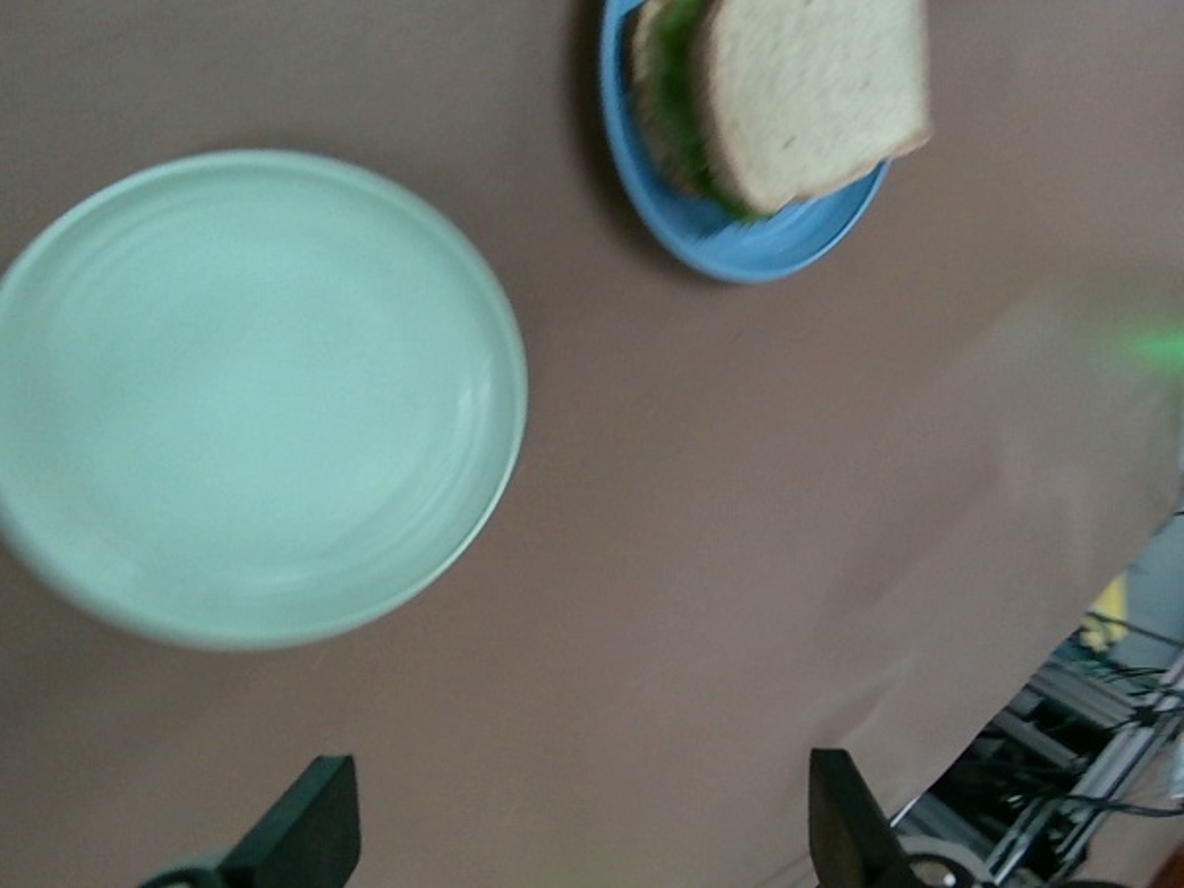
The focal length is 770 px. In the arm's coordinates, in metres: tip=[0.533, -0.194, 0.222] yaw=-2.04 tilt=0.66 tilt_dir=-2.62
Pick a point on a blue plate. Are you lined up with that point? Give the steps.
Blue plate: at (729, 251)
Where the gripper would land if it went straight down: (333, 447)
Gap right in the picture ≈ 0.217 m
Gap up in the picture ≈ 0.064 m
Picture right, in the arm's axes = (cos(yaw), sin(yaw)) = (cos(-2.04), sin(-2.04)) = (-0.452, -0.892)
Picture up, in the arm's axes = (-sin(yaw), cos(yaw)) = (0.892, -0.452)
Move = gap right * picture right + gap up * picture up = 0.217 * (-0.452, -0.892) + 0.064 * (0.892, -0.452) = (-0.041, -0.222) m
Goal = tip + move = (0.533, -0.194) + (-0.041, -0.222) = (0.492, -0.416) m
Distance to move = sqrt((-0.041)^2 + (-0.222)^2) = 0.226 m
Lined up (within 0.02 m)? 0.226 >= 0.02, so no
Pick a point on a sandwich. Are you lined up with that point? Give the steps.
Sandwich: at (769, 103)
Where the gripper would land if it went straight down: (333, 447)
Gap right in the picture ≈ 0.194 m
Gap up in the picture ≈ 0.134 m
Picture right, in the arm's axes = (cos(yaw), sin(yaw)) = (cos(-2.04), sin(-2.04)) = (-0.452, -0.892)
Picture up, in the arm's axes = (-sin(yaw), cos(yaw)) = (0.892, -0.452)
Move = gap right * picture right + gap up * picture up = 0.194 * (-0.452, -0.892) + 0.134 * (0.892, -0.452) = (0.032, -0.234) m
Goal = tip + move = (0.533, -0.194) + (0.032, -0.234) = (0.565, -0.428) m
Distance to move = sqrt(0.032^2 + (-0.234)^2) = 0.236 m
Lined up (within 0.02 m)? 0.236 >= 0.02, so no
